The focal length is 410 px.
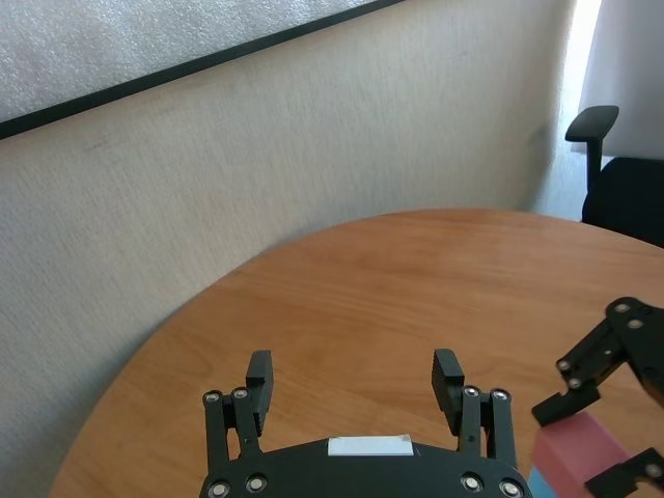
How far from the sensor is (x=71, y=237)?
15.49 inches

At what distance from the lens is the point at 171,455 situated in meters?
0.327

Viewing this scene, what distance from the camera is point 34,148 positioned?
1.161ft

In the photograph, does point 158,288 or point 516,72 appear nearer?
point 158,288

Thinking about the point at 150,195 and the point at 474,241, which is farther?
the point at 474,241

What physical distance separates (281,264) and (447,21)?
52.2 centimetres

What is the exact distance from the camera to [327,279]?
475mm

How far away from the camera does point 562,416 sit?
0.667ft

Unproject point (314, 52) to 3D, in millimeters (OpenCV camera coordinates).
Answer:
(-16, -262, 529)

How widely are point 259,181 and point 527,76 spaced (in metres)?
0.785

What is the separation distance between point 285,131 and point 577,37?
1.030 metres

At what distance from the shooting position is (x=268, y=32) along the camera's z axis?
1.488 ft

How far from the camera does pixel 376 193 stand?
69.7 centimetres

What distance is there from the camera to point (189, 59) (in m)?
0.404

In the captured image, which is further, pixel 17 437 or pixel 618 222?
pixel 618 222

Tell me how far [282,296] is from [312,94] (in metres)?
0.276

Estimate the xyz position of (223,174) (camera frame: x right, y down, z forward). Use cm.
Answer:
(-12.5, -9.4, 48.9)
